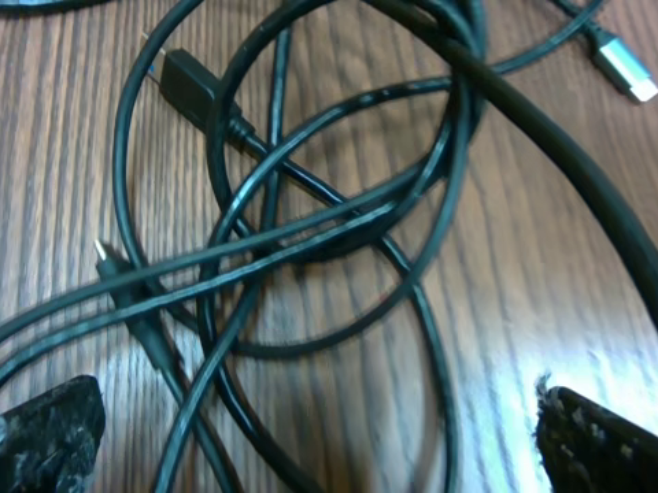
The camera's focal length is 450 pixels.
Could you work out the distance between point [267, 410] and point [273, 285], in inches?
1.4 in

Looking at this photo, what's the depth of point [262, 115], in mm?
155 mm

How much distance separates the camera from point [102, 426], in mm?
96 mm

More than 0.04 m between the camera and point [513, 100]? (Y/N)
Y

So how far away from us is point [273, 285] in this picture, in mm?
138 mm

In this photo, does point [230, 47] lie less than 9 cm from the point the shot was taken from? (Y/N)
N

